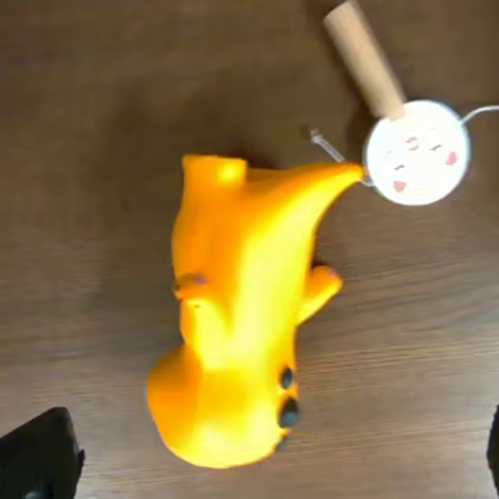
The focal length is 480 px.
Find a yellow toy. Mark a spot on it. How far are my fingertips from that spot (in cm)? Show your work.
Where the fingertips would meet: pixel (284, 431), depth ≈ 9.5 cm
Yellow toy: pixel (250, 292), depth ≈ 18.0 cm
Ahead = object depth − fingertip depth = 18.0 − 9.5 = 8.5 cm
Right of the fingertips ≈ -1.4 cm
Down from the fingertips ≈ -2.3 cm
Distance = √(ahead² + right² + down²) = √(8.5² + (-1.4)² + (-2.3)²) = 8.9 cm
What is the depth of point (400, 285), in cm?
24.9
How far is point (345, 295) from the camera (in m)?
0.249
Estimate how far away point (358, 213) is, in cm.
24.2
